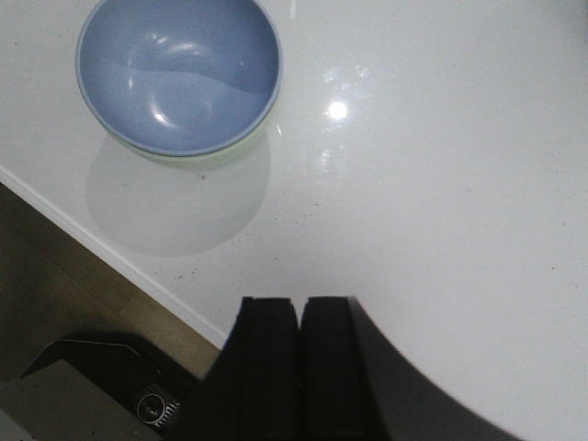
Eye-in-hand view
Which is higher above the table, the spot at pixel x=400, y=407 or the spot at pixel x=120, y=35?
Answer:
the spot at pixel x=400, y=407
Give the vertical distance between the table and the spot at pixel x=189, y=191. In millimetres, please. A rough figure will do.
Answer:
about 0 mm
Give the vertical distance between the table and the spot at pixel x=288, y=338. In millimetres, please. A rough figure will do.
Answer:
about 228 mm
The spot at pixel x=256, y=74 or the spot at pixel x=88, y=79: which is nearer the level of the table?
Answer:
the spot at pixel x=256, y=74
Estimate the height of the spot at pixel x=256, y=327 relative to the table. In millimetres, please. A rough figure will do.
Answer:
about 226 mm
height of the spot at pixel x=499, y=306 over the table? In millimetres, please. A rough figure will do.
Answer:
about 0 mm
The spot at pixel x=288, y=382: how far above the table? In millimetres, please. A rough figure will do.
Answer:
about 239 mm
